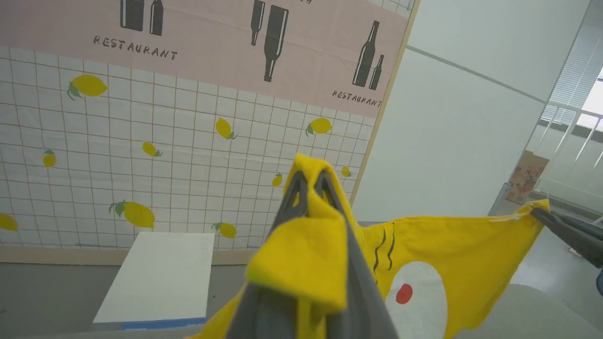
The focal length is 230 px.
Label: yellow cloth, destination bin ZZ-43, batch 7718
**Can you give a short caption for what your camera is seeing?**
Yellow cloth held up before a patterned backdrop

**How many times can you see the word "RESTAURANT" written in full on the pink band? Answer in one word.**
Two

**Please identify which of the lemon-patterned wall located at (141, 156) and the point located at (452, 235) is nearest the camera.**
the point located at (452, 235)

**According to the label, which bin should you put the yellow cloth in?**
The yellow cloth should go in bin ZZ-43.

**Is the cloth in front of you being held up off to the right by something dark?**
Yes, it is.

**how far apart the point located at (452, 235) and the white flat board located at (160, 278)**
0.643 m

